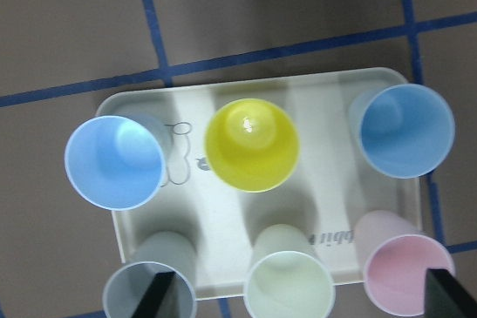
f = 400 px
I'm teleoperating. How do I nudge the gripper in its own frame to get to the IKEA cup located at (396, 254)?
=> 94 mm right, 61 mm down and 169 mm forward
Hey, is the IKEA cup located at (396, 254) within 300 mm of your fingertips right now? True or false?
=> true
